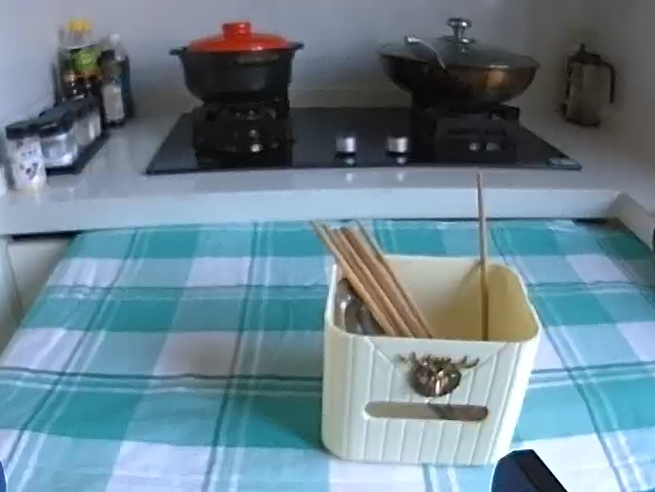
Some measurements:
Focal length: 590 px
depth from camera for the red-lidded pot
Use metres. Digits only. 0.992
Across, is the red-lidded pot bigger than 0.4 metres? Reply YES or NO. NO
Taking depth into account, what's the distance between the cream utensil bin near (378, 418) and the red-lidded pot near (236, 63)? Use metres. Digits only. 0.755
